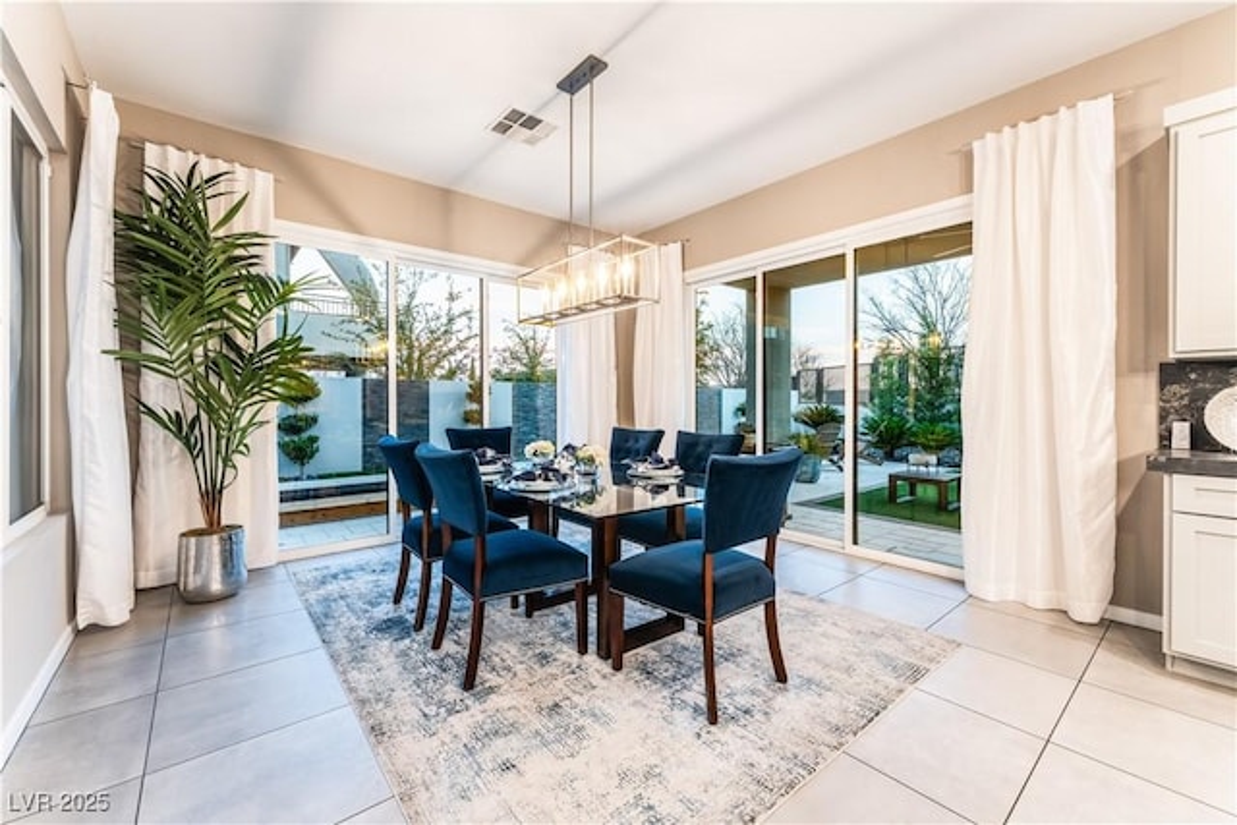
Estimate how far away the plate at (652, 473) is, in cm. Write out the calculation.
Edges: (628, 475), (683, 473)
Actual size ≈ 31.5 cm
Size in the image = sqrt((683 - 628)^2 + (475 - 473)^2) = 55 px
Focal length ≈ 530 px
Depth = focal length * actual size / size in the image = 530 * 31.5 / 55 = 303.5 cm
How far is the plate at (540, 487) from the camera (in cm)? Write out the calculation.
Edges: (505, 486), (567, 486)
Actual size ≈ 31.5 cm
Size in the image = 567 - 505 = 62 px
Depth = focal length * actual size / size in the image = 530 * 31.5 / 62 = 269.3 cm
